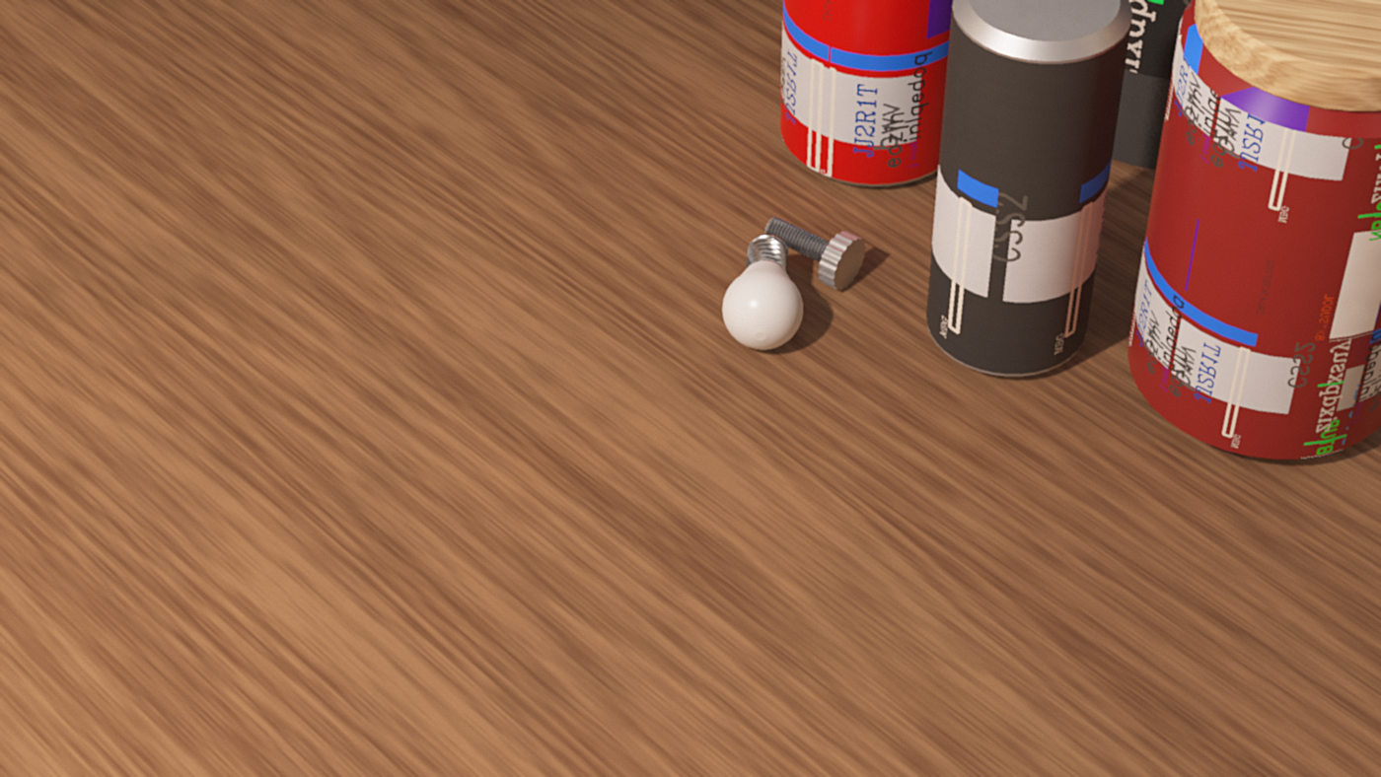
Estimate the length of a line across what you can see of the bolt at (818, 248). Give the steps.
Actual span ~ 3.5 cm
Endpoints: (767, 223), (858, 268)
Span in pixels = sqrt((858 - 767)**2 + (268 - 223)**2) = 102 px
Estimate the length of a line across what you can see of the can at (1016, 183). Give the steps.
Actual span ~ 5.1 cm
Endpoints: (938, 177), (1105, 191)
Span in pixels = sqrt((1105 - 938)**2 + (191 - 177)**2) = 168 px
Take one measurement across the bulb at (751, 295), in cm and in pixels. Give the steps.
Actual span ~ 2.4 cm
Endpoints: (723, 303), (794, 284)
Span in pixels = sqrt((794 - 723)**2 + (303 - 284)**2) = 73 px
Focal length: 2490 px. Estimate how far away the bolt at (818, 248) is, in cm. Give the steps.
Depth = focal length * actual span / span in pixels = 2490 * 3.5 / 102 = 85.4 cm
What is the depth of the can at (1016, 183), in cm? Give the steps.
Depth = focal length * actual span / span in pixels = 2490 * 5.1 / 168 = 75.6 cm
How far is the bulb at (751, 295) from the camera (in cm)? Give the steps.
Depth = focal length * actual span / span in pixels = 2490 * 2.4 / 73 = 81.9 cm
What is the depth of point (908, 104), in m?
0.853
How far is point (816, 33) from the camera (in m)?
0.842
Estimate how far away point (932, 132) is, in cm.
86.8
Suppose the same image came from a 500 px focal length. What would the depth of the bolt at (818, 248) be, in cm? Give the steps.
Depth = focal length * actual span / span in pixels = 500 * 3.5 / 102 = 17.2 cm
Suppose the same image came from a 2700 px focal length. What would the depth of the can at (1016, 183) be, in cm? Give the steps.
Depth = focal length * actual span / span in pixels = 2700 * 5.1 / 168 = 82.0 cm
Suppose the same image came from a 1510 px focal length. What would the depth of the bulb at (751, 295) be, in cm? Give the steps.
Depth = focal length * actual span / span in pixels = 1510 * 2.4 / 73 = 49.6 cm
